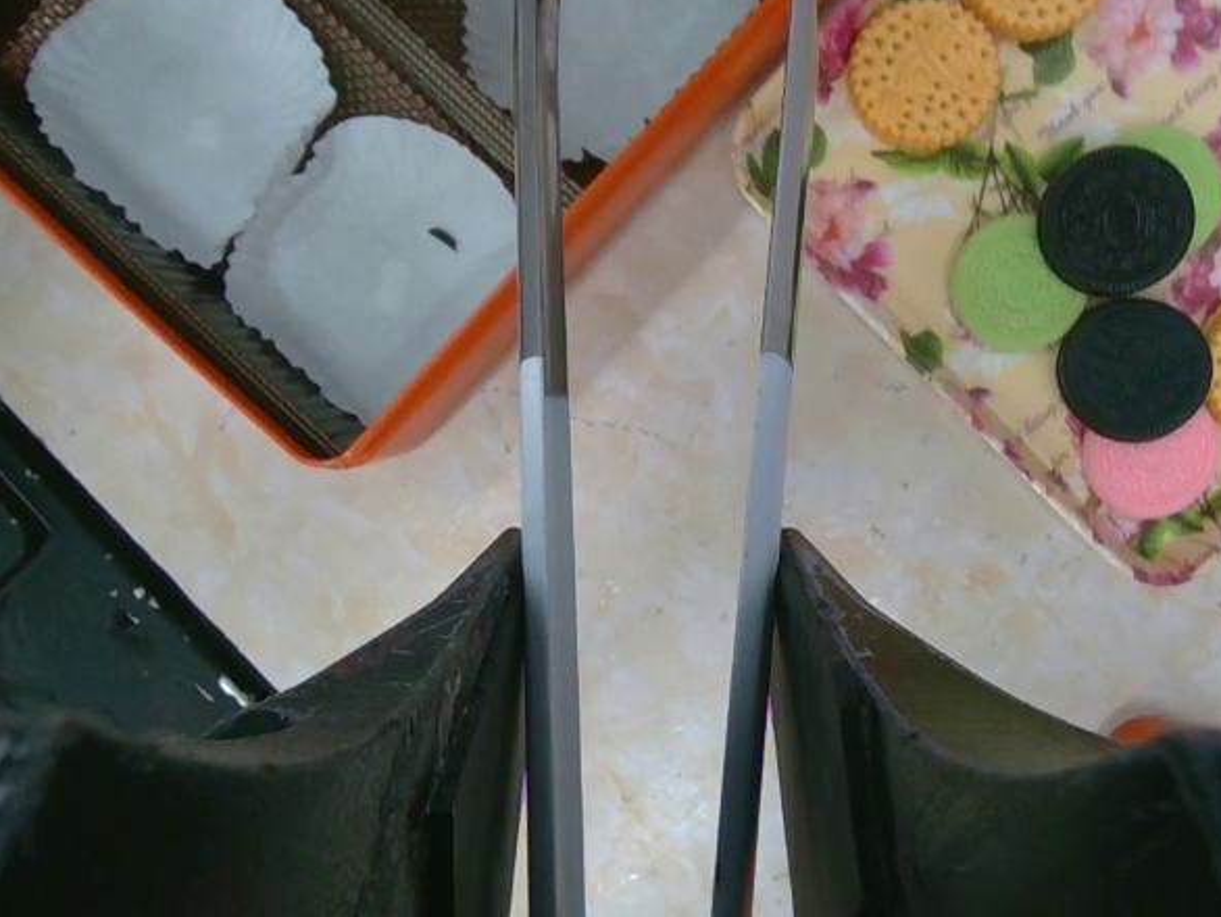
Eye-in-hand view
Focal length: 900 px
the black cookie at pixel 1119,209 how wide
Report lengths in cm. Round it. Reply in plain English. Width-wise, the black cookie at pixel 1119,209 comes in at 5cm.
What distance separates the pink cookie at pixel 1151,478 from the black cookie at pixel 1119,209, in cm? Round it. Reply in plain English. The distance separating the pink cookie at pixel 1151,478 and the black cookie at pixel 1119,209 is roughly 9cm.
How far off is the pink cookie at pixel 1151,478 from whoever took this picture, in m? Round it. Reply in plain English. The pink cookie at pixel 1151,478 has a depth from the camera of 0.30m.
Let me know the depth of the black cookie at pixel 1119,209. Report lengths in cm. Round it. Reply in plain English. The distance from the camera to the black cookie at pixel 1119,209 is 28cm.
